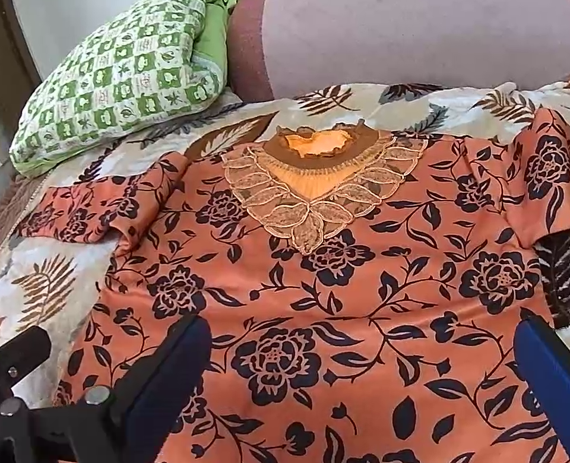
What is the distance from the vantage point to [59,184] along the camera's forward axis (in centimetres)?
63.1

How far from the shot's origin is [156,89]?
0.569 metres

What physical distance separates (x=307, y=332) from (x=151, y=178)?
0.301 metres

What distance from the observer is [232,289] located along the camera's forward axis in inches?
14.21

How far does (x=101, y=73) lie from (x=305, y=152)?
1.397ft

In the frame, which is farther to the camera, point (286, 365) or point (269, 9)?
point (269, 9)

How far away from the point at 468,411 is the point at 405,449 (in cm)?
5.3

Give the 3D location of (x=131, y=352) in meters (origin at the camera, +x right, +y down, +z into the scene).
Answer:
(-0.157, 0.120, 0.327)

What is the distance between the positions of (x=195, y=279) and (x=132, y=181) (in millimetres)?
253

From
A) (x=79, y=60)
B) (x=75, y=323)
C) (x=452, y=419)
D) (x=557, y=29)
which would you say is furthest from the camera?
(x=79, y=60)

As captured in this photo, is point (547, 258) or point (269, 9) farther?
point (269, 9)

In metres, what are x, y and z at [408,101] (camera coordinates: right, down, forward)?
(0.197, -0.214, 0.546)

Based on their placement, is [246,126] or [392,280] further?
[246,126]

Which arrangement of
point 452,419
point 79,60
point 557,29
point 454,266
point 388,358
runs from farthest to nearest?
point 79,60 > point 557,29 > point 454,266 > point 388,358 > point 452,419

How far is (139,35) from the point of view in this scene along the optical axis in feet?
1.871

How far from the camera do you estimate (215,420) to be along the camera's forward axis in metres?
0.265

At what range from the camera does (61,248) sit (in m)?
0.485

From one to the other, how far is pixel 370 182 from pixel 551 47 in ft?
1.556

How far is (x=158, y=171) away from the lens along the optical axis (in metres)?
0.472

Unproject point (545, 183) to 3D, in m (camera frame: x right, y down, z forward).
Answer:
(0.256, -0.046, 0.292)

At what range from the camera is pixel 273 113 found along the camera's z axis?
0.603 metres

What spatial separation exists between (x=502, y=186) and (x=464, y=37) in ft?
1.157

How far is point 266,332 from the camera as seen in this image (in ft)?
1.002
